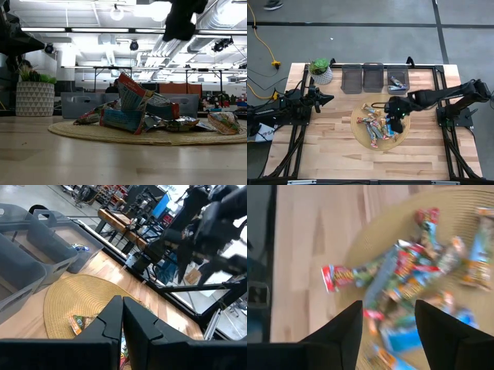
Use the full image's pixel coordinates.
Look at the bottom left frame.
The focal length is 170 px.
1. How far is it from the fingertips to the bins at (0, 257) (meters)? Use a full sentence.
The bins at (0, 257) lies roughly 0.288 meters from the fingertips.
